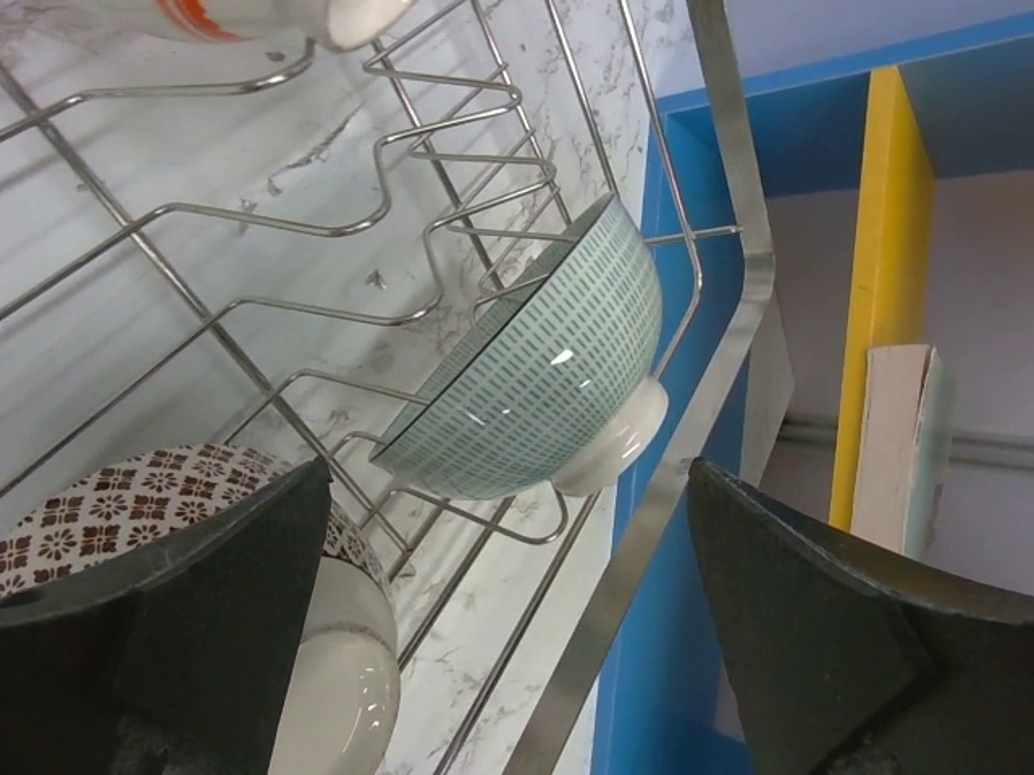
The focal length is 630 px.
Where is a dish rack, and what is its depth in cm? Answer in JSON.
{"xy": [525, 165], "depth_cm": 32.3}
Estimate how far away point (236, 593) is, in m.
0.100
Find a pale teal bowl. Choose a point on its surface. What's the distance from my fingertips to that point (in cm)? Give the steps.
Where the fingertips would meet: pixel (505, 477), depth: about 14.9 cm
Pale teal bowl: pixel (529, 388), depth: about 15.4 cm
Ahead = object depth - fingertip depth = 15.4 - 14.9 = 0.5 cm
Right of the fingertips: about 0.6 cm
Down from the fingertips: about -2.1 cm
Distance = sqrt(ahead^2 + right^2 + down^2) = sqrt(0.5^2 + 0.6^2 + (-2.1)^2) = 2.2 cm
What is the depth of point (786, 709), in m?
0.097
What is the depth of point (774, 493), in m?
0.732
